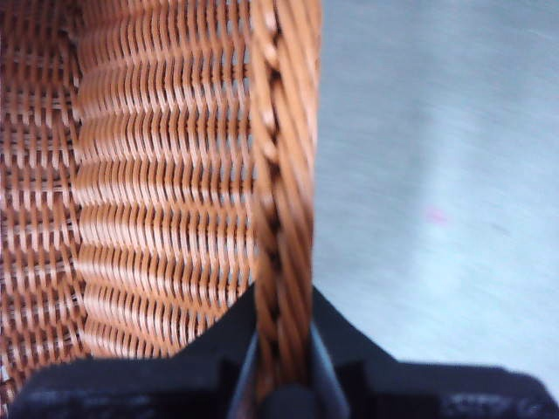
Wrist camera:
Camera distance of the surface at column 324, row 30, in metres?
0.239

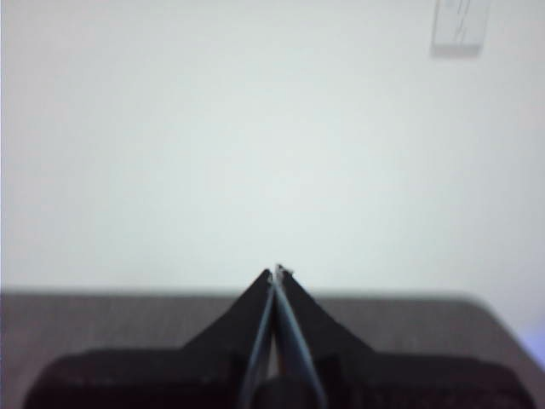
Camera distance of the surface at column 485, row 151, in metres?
0.725

